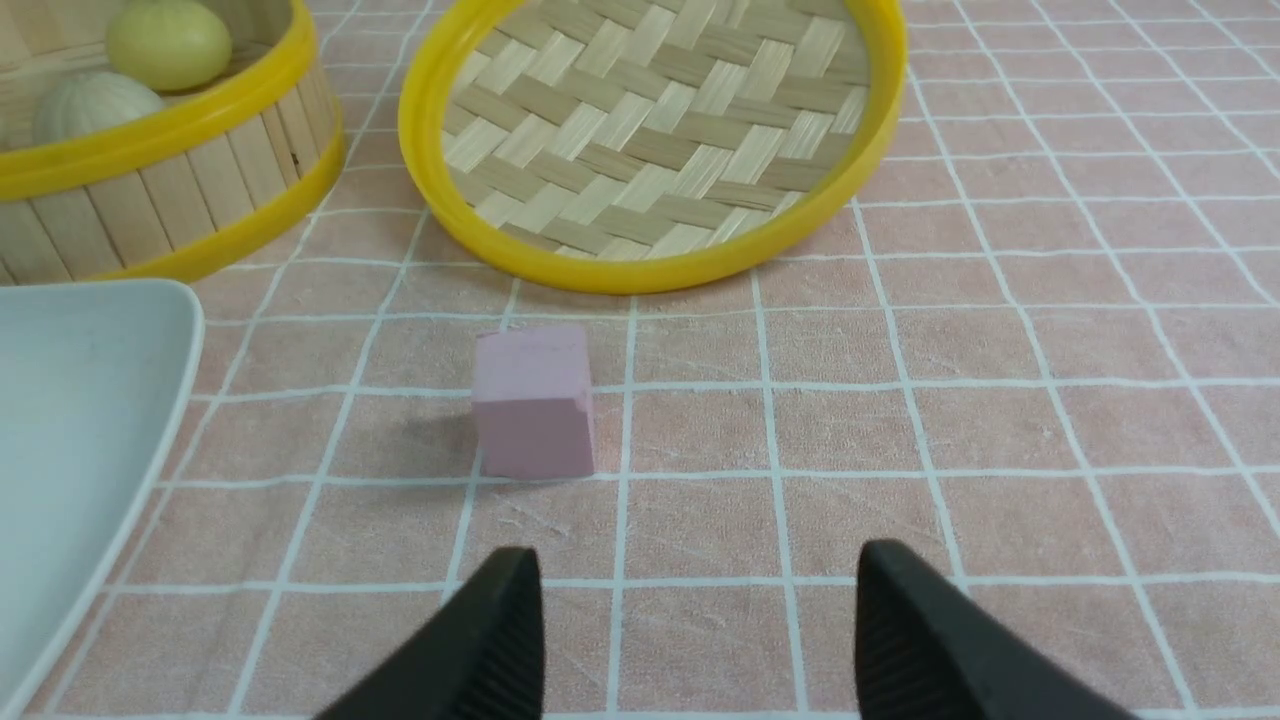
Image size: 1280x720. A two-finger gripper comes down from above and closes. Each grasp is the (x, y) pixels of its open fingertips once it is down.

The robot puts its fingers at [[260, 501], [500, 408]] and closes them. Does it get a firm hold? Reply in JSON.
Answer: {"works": false, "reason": "finger_hits_object"}

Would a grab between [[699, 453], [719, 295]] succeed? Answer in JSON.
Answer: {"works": false, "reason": "misses"}

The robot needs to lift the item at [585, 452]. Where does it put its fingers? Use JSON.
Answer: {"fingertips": [[451, 428], [629, 418]]}

